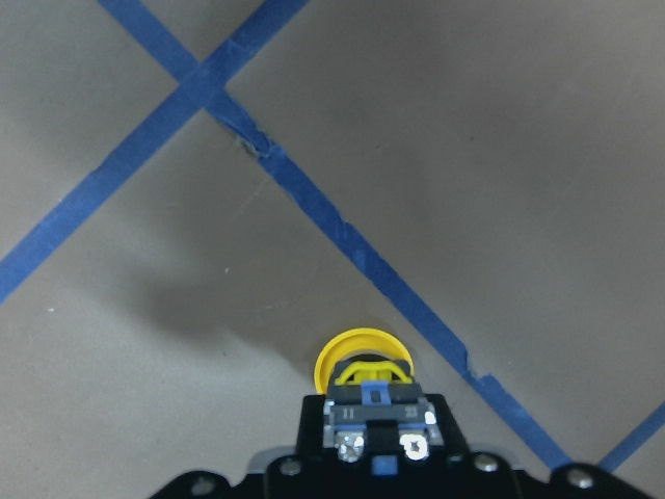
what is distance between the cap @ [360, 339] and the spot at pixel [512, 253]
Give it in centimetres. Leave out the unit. 7.1
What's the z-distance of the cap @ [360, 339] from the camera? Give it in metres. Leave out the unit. 0.187
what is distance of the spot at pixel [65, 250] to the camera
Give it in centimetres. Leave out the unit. 17.0
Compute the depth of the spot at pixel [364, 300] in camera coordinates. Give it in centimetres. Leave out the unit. 19.0
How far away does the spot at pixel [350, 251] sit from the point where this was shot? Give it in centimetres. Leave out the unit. 18.6
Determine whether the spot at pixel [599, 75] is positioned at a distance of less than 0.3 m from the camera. Yes
